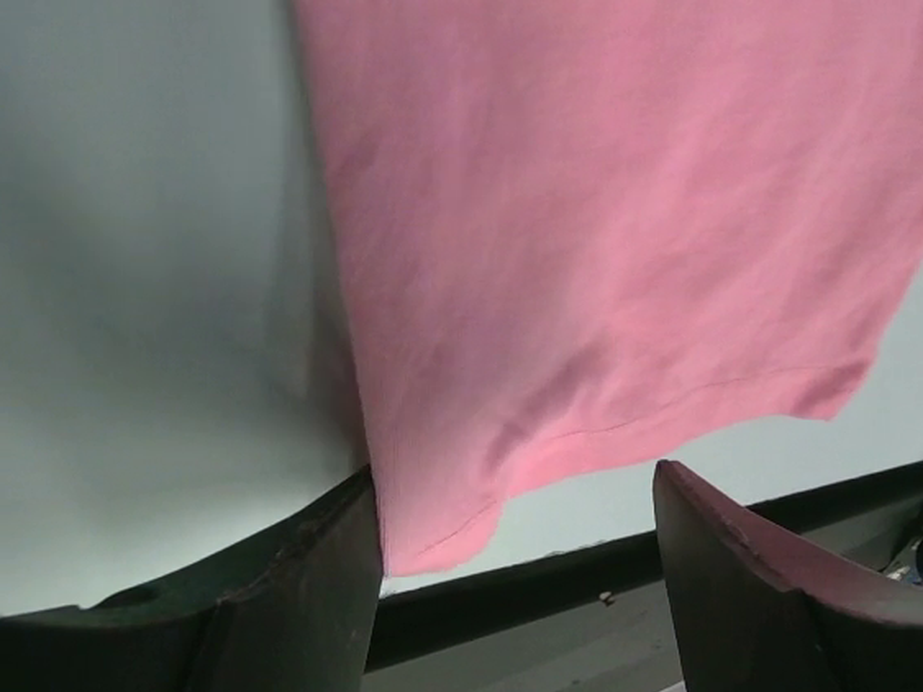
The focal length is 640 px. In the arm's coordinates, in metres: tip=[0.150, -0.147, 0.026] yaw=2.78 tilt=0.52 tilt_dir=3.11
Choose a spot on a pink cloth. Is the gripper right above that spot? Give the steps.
Pink cloth: pixel (633, 225)
Where the gripper would land: (489, 429)
Gap right in the picture: about 0.041 m
Gap up in the picture: about 0.043 m
Picture right, in the arm's axes = (cos(yaw), sin(yaw)) = (cos(2.78), sin(2.78)) = (-0.935, 0.354)
Picture up, in the arm's axes = (-sin(yaw), cos(yaw)) = (-0.354, -0.935)
Move = gap right * picture right + gap up * picture up = 0.041 * (-0.935, 0.354) + 0.043 * (-0.354, -0.935) = (-0.054, -0.026) m
New position = tip + move = (0.150, -0.147) + (-0.054, -0.026) = (0.096, -0.173) m
Length of the move = sqrt((-0.054)^2 + (-0.026)^2) = 0.060 m
Lined up (within 0.02 m)? 0.060 >= 0.02, so no
